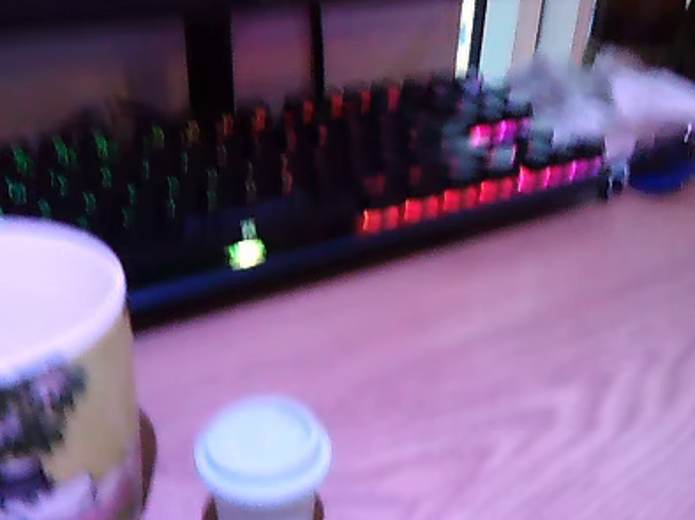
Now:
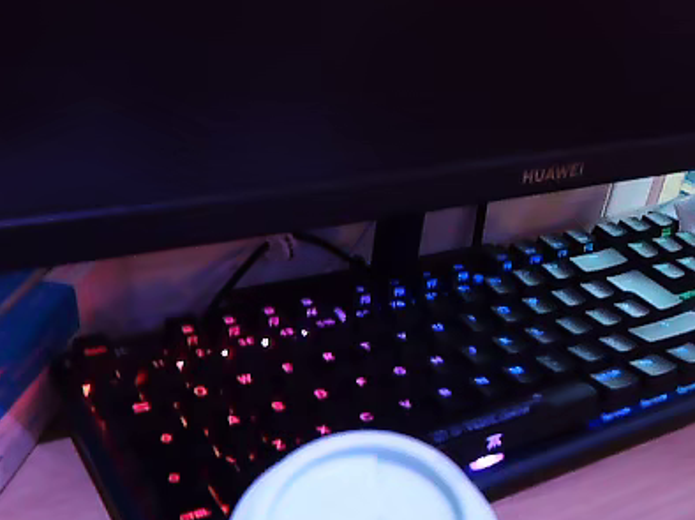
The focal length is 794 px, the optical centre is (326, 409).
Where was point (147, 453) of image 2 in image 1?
out of view
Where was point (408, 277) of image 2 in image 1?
[205, 117]
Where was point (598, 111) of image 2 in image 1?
out of view
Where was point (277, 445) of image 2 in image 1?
hidden
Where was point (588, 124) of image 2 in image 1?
out of view
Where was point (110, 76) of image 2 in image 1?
out of view
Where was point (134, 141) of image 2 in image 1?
out of view
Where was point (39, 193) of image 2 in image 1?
out of view
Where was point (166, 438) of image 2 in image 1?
out of view
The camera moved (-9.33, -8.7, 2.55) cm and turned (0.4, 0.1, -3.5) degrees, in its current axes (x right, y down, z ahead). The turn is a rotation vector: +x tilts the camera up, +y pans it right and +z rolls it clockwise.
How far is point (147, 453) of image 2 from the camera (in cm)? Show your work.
Same point in image 1: out of view, so can't triangulate
Depth ≈ 28.2 cm
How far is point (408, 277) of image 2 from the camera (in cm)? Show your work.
Same point in image 1: (205, 117)
Lens distortion: small
Without the rotation = (205, 117) rotated by (-0.4, -0.1, 3.5) degrees = (222, 116)
Parallax in x = 222 - 408 = -186 px
Pixels from centre = 222 - 326 = -104 px
Depth = (focal length * move right - pixels from centre * move ahead) / parallax = (794 * (-9.33) - (-104) * 2.55) / (-186) = (-7408.02 - (-265.2)) / (-186) = -7142.82 / (-186) = 38.4 cm
